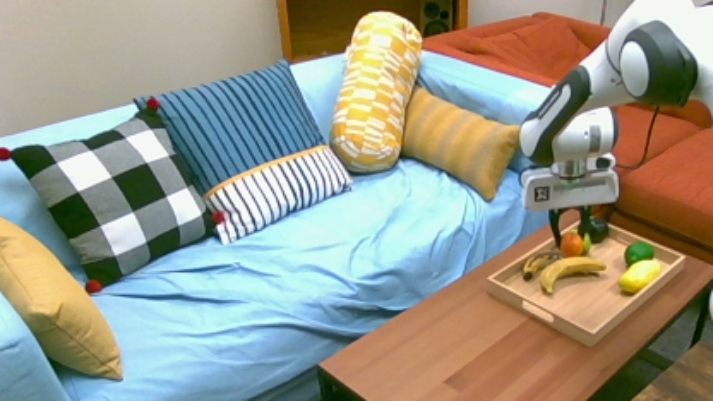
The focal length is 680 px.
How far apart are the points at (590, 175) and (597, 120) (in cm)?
17.1
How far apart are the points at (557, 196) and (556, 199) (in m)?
0.008
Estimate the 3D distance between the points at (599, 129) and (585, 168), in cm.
13.9
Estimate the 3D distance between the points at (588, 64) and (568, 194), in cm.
37.4
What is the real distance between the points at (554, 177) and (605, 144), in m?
0.16
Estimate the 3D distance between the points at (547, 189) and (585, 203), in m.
0.09
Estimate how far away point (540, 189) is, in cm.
138.0
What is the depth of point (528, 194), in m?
1.38
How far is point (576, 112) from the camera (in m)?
1.09
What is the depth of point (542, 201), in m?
1.39
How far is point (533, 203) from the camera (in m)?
1.39
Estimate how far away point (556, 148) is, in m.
1.20
